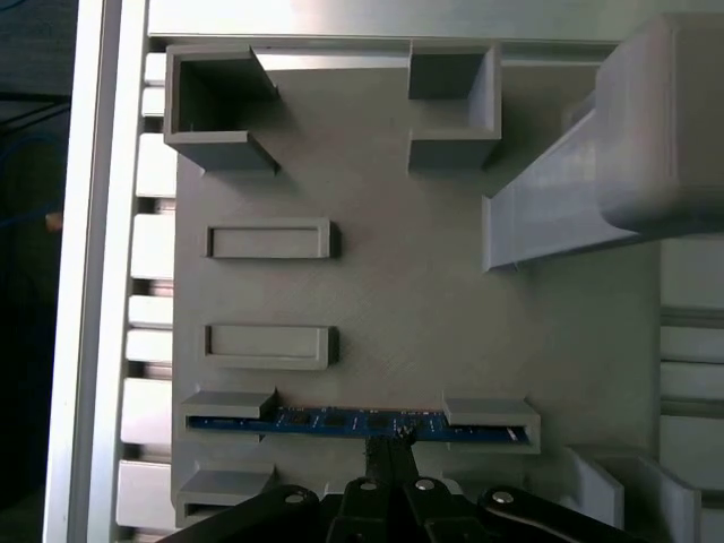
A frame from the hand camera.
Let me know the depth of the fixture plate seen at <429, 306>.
7.8 in.
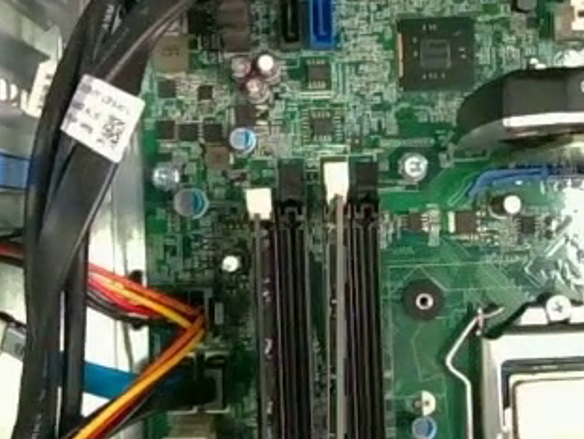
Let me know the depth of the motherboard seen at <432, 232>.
8.5 in.
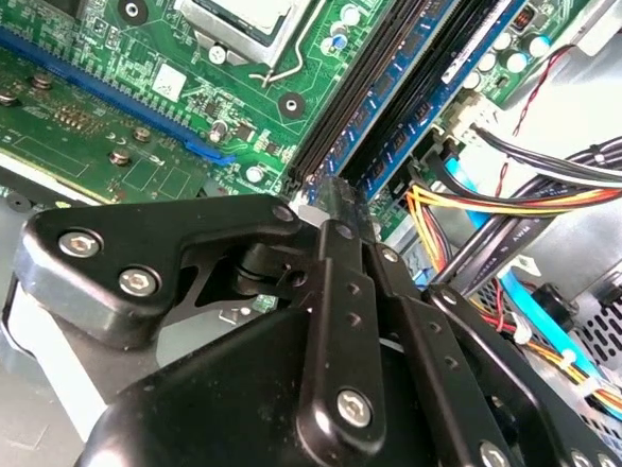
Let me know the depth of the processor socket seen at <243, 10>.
6.4 in.
